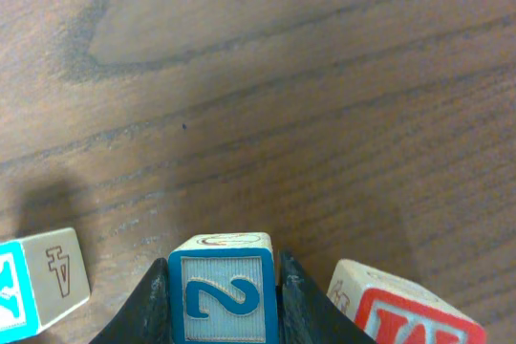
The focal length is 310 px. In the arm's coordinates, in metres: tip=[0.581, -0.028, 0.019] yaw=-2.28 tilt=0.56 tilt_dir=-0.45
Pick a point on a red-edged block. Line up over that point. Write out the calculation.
Red-edged block: pixel (403, 315)
Spot straight below the gripper: (214, 284)
Error right in the image ≈ 0.051 m
Error up in the image ≈ -0.004 m
Image right, in the arm's axes = (cos(yaw), sin(yaw)) = (cos(-2.28), sin(-2.28)) = (-0.651, -0.759)
Image up, in the arm's axes = (-sin(yaw), cos(yaw)) = (0.759, -0.651)
Move = error right × image right + error up × image up = 0.051 × (-0.651, -0.759) + (-0.004) × (0.759, -0.651) = (-0.036, -0.036) m
New position = tip + move = (0.581, -0.028) + (-0.036, -0.036) = (0.545, -0.064) m
Distance to move = √((-0.036)² + (-0.036)²) = 0.051 m
Already lined up (within 0.02 m)? 0.051 ≥ 0.02, so no
